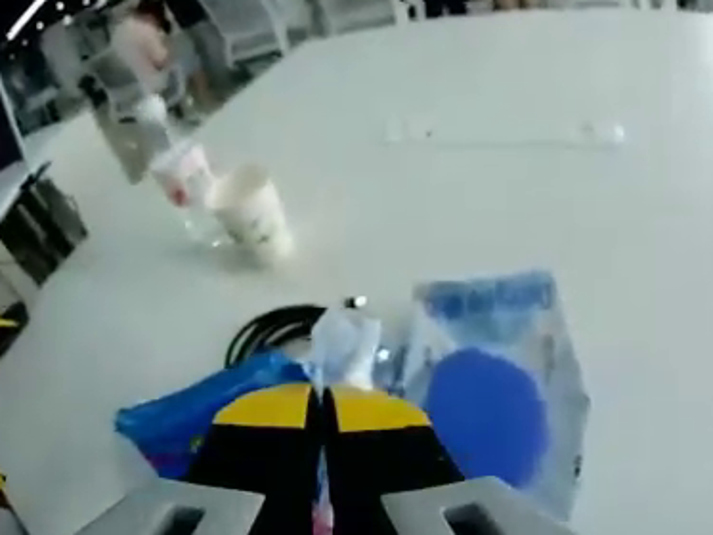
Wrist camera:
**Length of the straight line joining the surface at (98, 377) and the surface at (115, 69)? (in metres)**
2.523

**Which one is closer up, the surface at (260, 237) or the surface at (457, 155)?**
surface at (260, 237)

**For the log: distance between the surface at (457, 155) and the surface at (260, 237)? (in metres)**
0.230

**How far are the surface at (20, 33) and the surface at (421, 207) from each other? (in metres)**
5.336

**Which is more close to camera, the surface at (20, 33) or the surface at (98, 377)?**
surface at (98, 377)

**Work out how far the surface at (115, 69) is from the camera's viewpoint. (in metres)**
2.034

